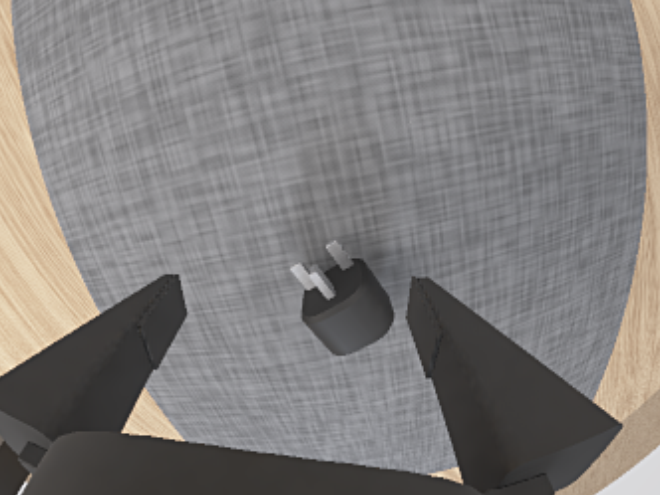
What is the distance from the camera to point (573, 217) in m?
0.184

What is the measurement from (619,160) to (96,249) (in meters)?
0.352

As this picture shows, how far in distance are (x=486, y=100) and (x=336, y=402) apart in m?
0.223

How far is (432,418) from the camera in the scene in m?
0.255

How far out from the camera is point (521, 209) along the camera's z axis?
18.0 cm

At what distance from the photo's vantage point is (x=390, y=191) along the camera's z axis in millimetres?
173

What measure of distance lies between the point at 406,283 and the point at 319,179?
0.261ft

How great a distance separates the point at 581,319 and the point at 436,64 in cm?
22.6

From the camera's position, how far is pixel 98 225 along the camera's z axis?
0.176m

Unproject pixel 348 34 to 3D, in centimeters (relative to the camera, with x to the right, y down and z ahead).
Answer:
(1.0, -10.0, 13.9)

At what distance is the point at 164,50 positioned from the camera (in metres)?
0.137

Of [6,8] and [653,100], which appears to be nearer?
[6,8]

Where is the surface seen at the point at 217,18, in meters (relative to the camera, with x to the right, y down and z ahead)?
(-0.055, -0.110, 0.133)

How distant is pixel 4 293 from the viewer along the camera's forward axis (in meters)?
0.203

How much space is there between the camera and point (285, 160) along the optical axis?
6.47 inches
